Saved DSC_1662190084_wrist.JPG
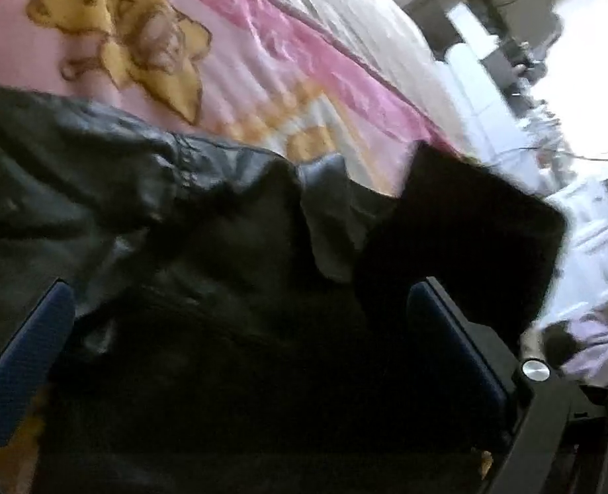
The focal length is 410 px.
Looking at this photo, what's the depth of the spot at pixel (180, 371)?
221 millimetres
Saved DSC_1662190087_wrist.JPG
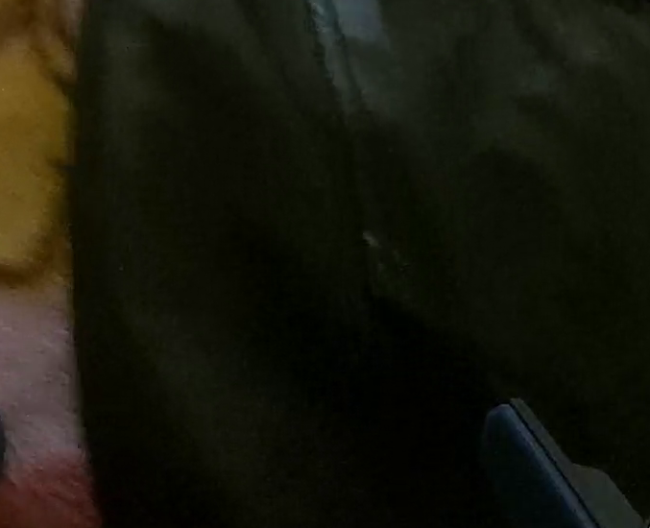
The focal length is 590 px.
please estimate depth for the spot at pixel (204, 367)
111 millimetres
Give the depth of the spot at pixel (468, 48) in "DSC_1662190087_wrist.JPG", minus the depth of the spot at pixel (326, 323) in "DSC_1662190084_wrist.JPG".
-155 millimetres
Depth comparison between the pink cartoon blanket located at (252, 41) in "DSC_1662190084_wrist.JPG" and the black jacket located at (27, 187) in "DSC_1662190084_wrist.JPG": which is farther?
The pink cartoon blanket
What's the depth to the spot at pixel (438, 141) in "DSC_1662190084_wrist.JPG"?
792 millimetres
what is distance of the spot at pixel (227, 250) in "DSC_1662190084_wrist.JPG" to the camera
280 millimetres
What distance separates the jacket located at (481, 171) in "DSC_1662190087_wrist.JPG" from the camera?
149 millimetres
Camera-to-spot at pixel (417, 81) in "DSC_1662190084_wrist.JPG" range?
994 millimetres
